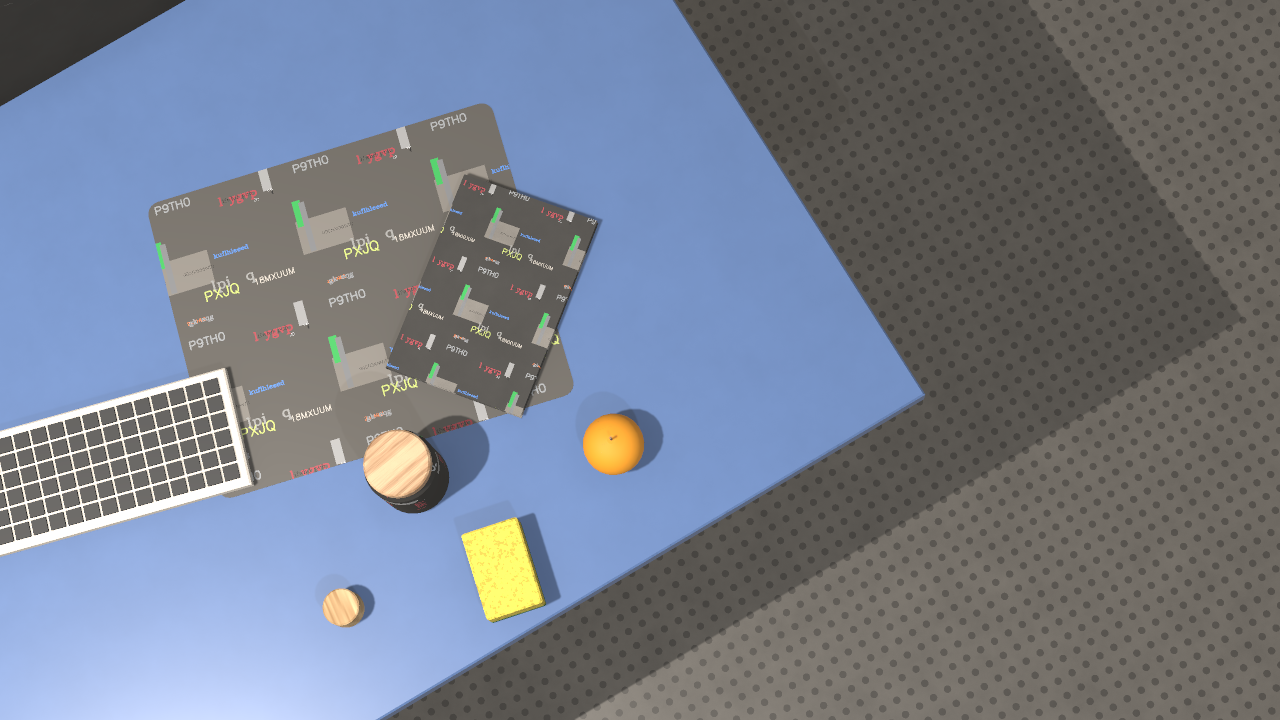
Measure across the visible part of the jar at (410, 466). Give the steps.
Physical size ≈ 7.1 cm
Edge pixels: (380, 497), (431, 446)
Size in pixels = sqrt((431 - 380)^2 + (497 - 446)^2) = 72 px
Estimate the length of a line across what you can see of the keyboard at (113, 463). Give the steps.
Physical size ≈ 12.9 cm
Edge pixels: (97, 404), (129, 520)
Size in pixels = sqrt((129 - 97)^2 + (520 - 404)^2) = 120 px
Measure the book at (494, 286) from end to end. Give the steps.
Physical size ≈ 22.6 cm
Edge pixels: (453, 392), (530, 197)
Size in pixels = sqrt((530 - 453)^2 + (392 - 197)^2) = 210 px
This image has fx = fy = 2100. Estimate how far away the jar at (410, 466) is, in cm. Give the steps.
Distance from the camera = focal length * physical size / size in pixels = 2100 * 7.1 / 72 = 207.1 cm
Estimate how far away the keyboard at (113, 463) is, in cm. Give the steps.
Distance from the camera = focal length * physical size / size in pixels = 2100 * 12.9 / 120 = 225.8 cm
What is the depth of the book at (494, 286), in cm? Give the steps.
Distance from the camera = focal length * physical size / size in pixels = 2100 * 22.6 / 210 = 226.0 cm
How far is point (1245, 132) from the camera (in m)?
3.060
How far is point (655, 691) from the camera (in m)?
2.950
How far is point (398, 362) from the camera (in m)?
2.227
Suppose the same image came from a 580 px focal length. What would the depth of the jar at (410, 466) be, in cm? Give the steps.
Distance from the camera = focal length * physical size / size in pixels = 580 * 7.1 / 72 = 57.2 cm
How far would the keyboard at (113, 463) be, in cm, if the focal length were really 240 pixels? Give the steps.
Distance from the camera = focal length * physical size / size in pixels = 240 * 12.9 / 120 = 25.8 cm
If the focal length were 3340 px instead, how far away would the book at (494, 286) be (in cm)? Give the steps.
Distance from the camera = focal length * physical size / size in pixels = 3340 * 22.6 / 210 = 359.4 cm
